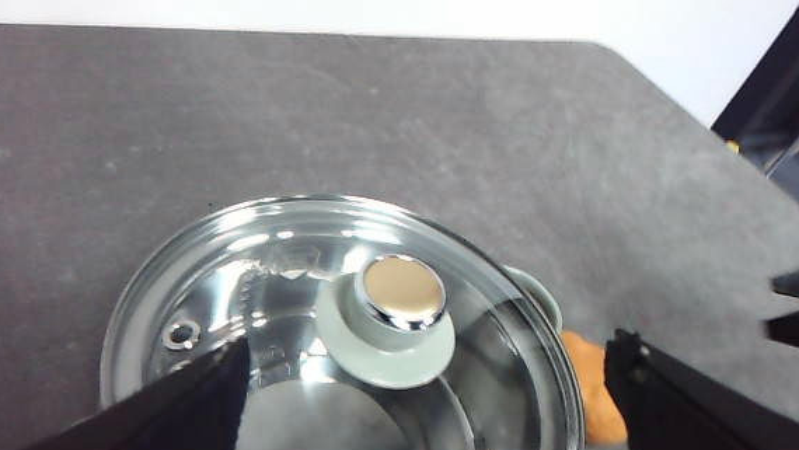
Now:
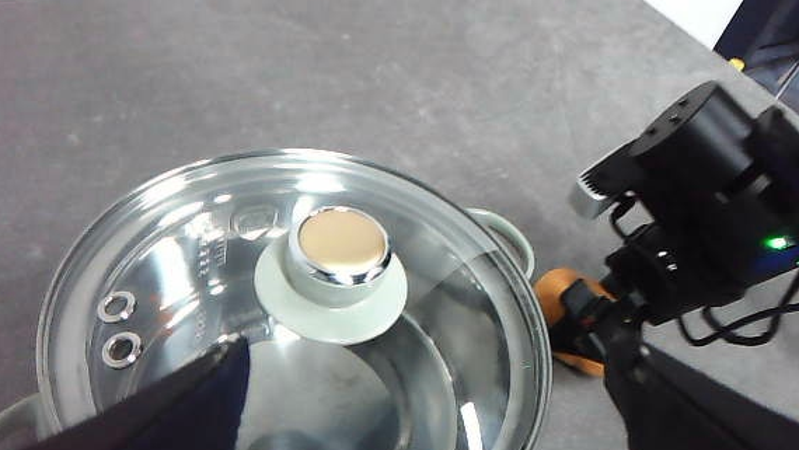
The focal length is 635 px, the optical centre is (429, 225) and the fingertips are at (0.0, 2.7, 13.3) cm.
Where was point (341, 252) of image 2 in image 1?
[401, 298]
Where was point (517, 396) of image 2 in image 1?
out of view
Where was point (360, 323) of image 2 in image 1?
[407, 369]
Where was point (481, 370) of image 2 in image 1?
[506, 429]
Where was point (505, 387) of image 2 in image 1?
[533, 445]
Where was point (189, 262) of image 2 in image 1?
[235, 295]
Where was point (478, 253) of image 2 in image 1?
[513, 312]
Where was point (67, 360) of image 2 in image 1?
[126, 383]
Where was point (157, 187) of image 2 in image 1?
[226, 217]
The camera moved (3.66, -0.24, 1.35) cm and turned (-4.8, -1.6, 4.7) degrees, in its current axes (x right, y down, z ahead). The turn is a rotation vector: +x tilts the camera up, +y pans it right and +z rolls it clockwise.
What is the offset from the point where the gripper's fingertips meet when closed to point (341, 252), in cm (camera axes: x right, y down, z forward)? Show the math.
In image 1: (401, 298)
Lens distortion: small
With the camera's turn undone = (401, 298) rotated by (4.8, 1.6, -4.7) degrees = (423, 246)
Parallax in x = 423 - 341 = 82 px
Pixels from centre = 423 - 429 = -6 px
Depth = (focal length * move right - pixels from centre * move ahead) / parallax = (635 * 3.66 - (-6) * 1.35) / 82 = (2324.1 - (-8.1)) / 82 = 2332.2 / 82 = 28.4 cm
Right of the camera = (x - centre x) * depth / focal length = (341 - 429) * 28.4 / 635 = -3.9 cm
Down from the camera = (y - centre y) * depth / focal length = (252 - 225) * 28.4 / 635 = 1.2 cm
Offset = (right, down, depth) - fingertips = (-3.9, 1.2, 28.4) - (0.0, 2.7, 13.3) = (-3.9, -1.5, 15.1) cm
Would the fingertips close on that exact spot? no
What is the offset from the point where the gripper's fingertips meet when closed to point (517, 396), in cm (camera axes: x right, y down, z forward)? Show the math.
In image 1: out of view, so can't triangulate
Depth: about 34.1 cm
Right of the camera = (x - centre x) * depth / focal length = (517 - 429) * 34.1 / 635 = 4.7 cm
Down from the camera = (y - centre y) * depth / focal length = (396 - 225) * 34.1 / 635 = 9.2 cm
Offset = (right, down, depth) - fingertips = (4.7, 9.2, 34.1) - (0.0, 2.7, 13.3) = (4.7, 6.5, 20.8) cm
Would the fingertips close on that exact spot? no
